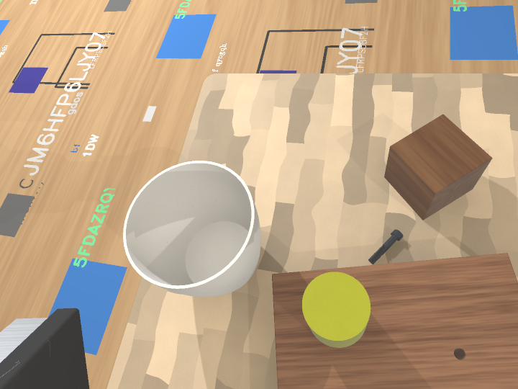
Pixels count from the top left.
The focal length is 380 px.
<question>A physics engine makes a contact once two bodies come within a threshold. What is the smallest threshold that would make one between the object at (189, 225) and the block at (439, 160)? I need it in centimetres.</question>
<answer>Around 10.1 cm.</answer>
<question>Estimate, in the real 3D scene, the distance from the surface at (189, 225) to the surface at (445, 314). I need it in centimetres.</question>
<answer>Around 18.0 cm.</answer>
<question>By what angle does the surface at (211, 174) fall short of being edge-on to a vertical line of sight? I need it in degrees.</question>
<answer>Around 4 deg.</answer>
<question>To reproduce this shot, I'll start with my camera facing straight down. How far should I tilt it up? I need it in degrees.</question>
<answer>Around 29 deg.</answer>
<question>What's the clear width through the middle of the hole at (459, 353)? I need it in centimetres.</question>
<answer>Around 0.6 cm.</answer>
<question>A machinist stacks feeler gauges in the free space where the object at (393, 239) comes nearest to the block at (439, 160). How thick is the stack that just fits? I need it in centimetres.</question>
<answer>Around 2.0 cm.</answer>
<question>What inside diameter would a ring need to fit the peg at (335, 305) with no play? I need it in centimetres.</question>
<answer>Around 3.5 cm.</answer>
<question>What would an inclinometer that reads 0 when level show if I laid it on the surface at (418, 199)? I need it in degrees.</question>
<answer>Around 90 deg.</answer>
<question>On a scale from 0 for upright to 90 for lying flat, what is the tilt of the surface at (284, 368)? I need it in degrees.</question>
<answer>Around 90 deg.</answer>
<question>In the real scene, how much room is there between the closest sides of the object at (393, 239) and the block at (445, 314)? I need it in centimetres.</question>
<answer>Around 0.7 cm.</answer>
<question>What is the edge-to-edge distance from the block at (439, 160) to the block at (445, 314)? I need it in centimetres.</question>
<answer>Around 3.7 cm.</answer>
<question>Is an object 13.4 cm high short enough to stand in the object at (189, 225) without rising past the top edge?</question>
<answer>No.</answer>
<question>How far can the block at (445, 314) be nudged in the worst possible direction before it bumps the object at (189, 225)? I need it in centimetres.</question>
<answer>Around 1.2 cm.</answer>
